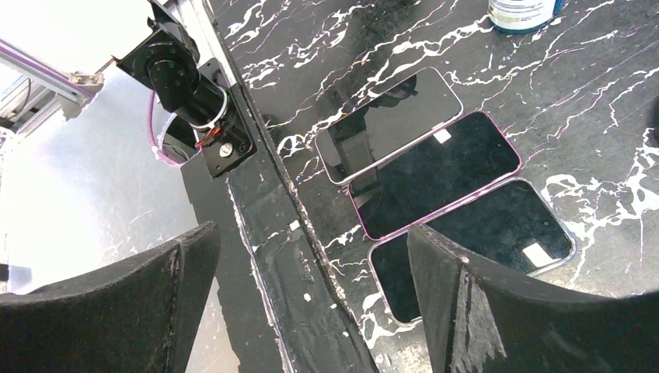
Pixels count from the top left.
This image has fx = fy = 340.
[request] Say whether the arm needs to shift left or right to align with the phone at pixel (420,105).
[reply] Right.
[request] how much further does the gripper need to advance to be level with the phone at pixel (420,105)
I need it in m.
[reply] Approximately 0.197 m.
